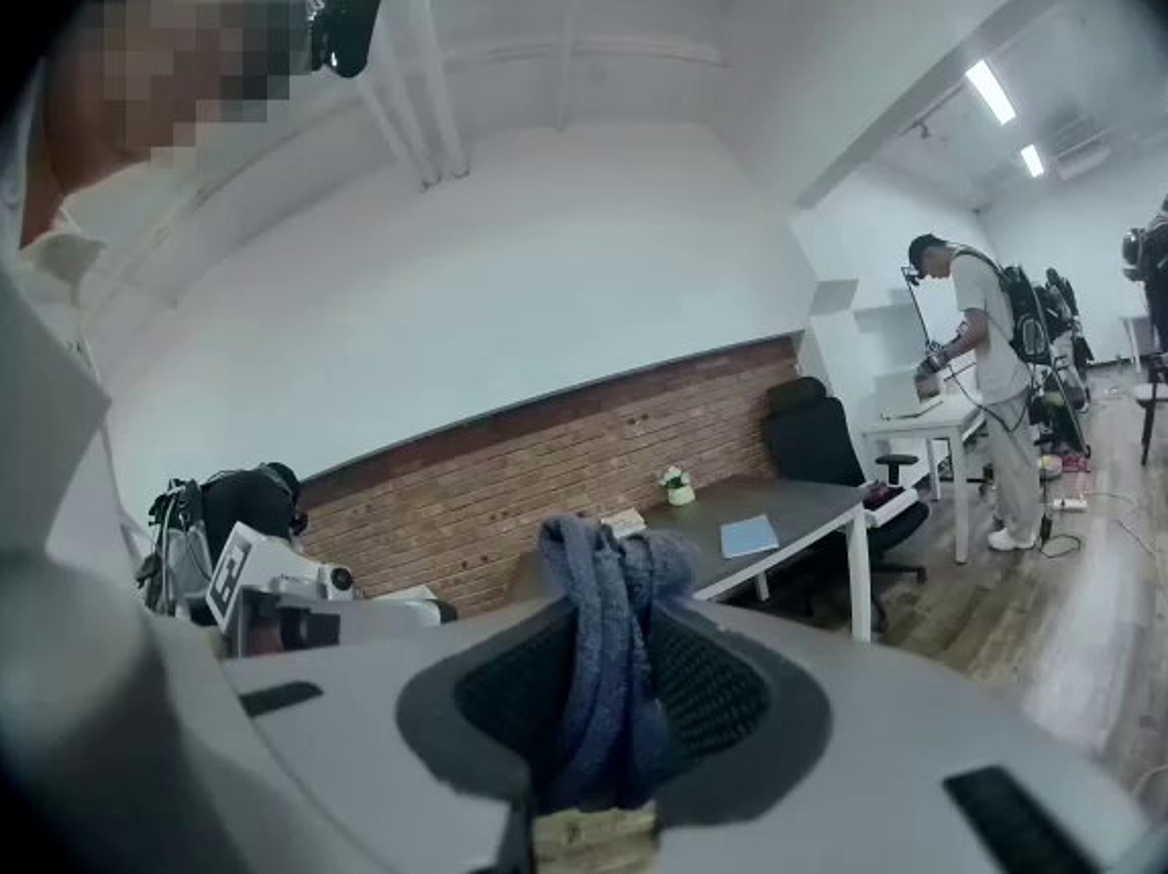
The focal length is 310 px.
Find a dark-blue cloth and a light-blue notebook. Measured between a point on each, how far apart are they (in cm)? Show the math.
Dark-blue cloth: at (602, 669), depth ≈ 9.4 cm
Light-blue notebook: at (751, 538), depth ≈ 80.4 cm
Difference in the image plane ≈ 42.2 cm
Depth difference = 80.4 - 9.4 = 71.0 cm
Distance = √(difference in the image plane² + depth difference²) = √(42.2² + 71.0²) = 82.6 cm
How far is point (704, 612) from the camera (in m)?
0.090
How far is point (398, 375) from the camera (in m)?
1.173
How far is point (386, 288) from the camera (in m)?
1.161
